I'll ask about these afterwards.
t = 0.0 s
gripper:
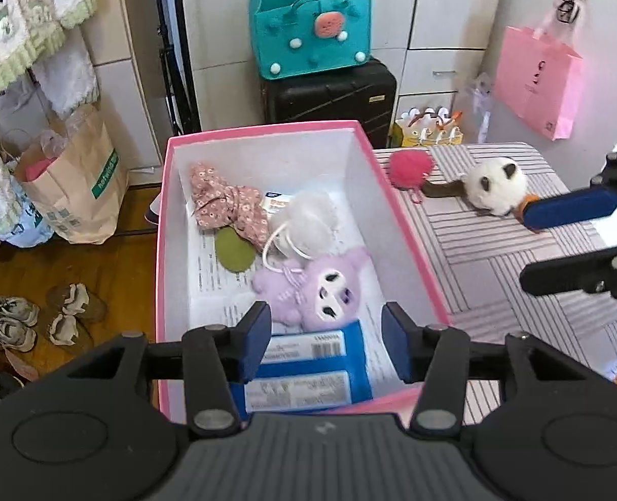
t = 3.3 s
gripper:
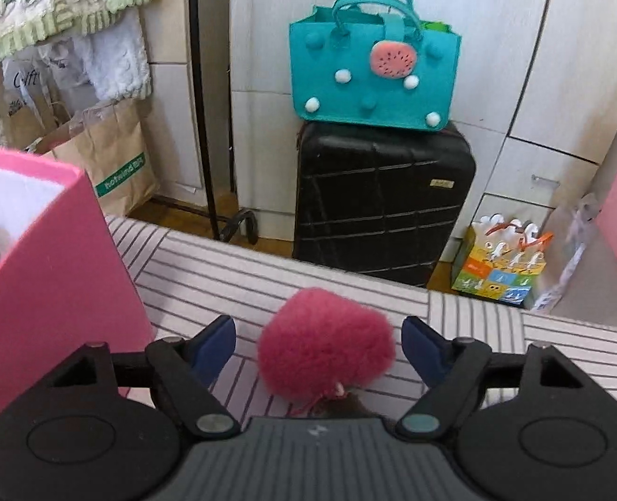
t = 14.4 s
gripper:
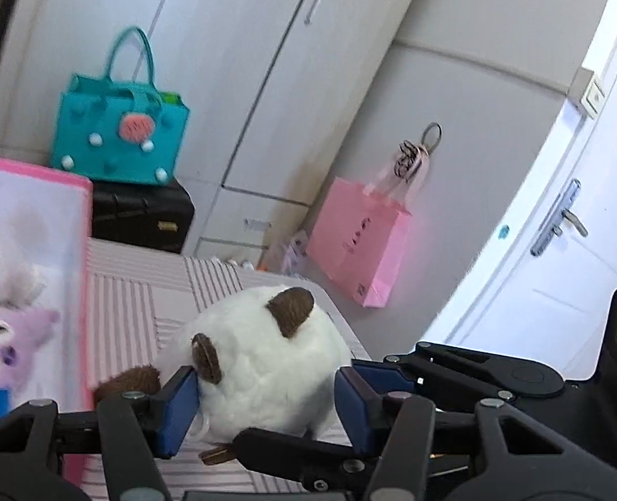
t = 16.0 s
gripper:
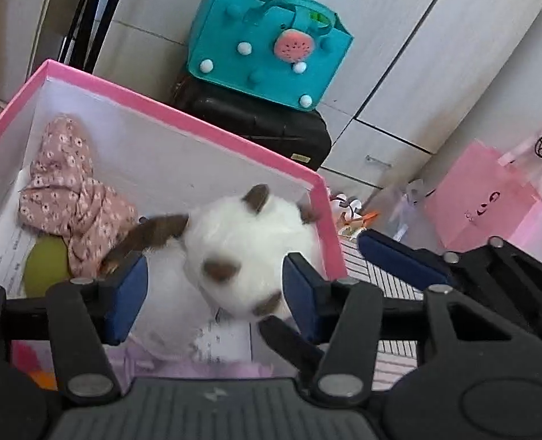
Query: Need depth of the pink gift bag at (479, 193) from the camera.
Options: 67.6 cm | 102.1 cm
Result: 102.1 cm
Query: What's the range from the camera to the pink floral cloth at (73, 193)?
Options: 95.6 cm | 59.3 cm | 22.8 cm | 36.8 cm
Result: 22.8 cm
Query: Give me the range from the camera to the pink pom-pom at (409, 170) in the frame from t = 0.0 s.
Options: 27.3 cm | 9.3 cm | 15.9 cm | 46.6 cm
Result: 46.6 cm
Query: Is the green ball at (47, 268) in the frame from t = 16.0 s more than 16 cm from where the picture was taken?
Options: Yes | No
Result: Yes
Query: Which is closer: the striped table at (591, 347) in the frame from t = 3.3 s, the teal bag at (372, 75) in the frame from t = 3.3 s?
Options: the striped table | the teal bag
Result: the striped table
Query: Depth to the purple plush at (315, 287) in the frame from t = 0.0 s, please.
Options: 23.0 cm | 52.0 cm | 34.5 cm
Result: 34.5 cm
